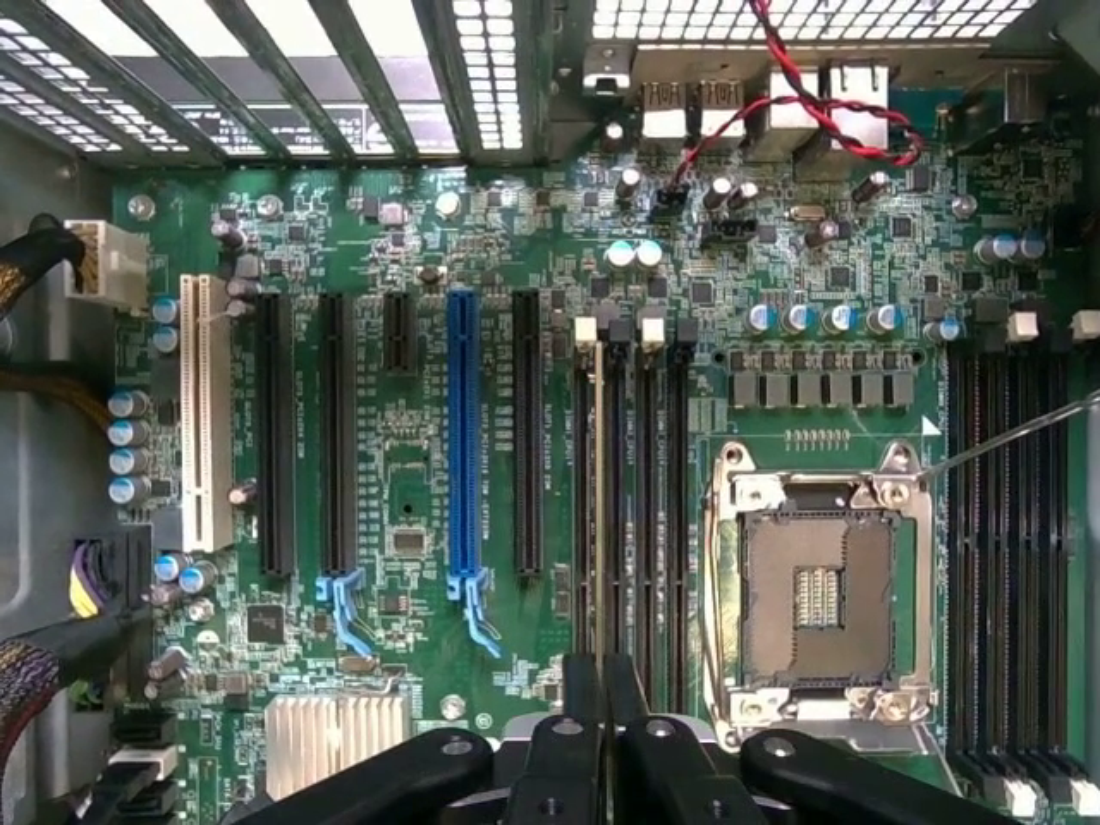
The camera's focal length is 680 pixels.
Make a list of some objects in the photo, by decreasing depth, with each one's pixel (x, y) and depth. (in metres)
1. cylindrical capacitor: [172, 660]; 0.218 m
2. cylindrical capacitor: [992, 250]; 0.218 m
3. cylindrical capacitor: [884, 318]; 0.218 m
4. black PCIe slot: [274, 361]; 0.218 m
5. cylindrical capacitor: [839, 320]; 0.218 m
6. cylindrical capacitor: [794, 320]; 0.217 m
7. black RAM slot: [526, 353]; 0.217 m
8. black PCIe slot: [336, 311]; 0.217 m
9. cylindrical capacitor: [165, 339]; 0.216 m
10. cylindrical capacitor: [201, 574]; 0.216 m
11. cylindrical capacitor: [124, 490]; 0.214 m
12. cylindrical capacitor: [628, 186]; 0.214 m
13. cylindrical capacitor: [124, 461]; 0.214 m
14. cylindrical capacitor: [126, 403]; 0.214 m
15. blue PCIe slot: [466, 578]; 0.214 m
16. cylindrical capacitor: [824, 232]; 0.214 m
17. cylindrical capacitor: [121, 432]; 0.214 m
18. cylindrical capacitor: [875, 183]; 0.213 m
19. cylindrical capacitor: [719, 191]; 0.212 m
20. white PCI slot: [205, 330]; 0.208 m

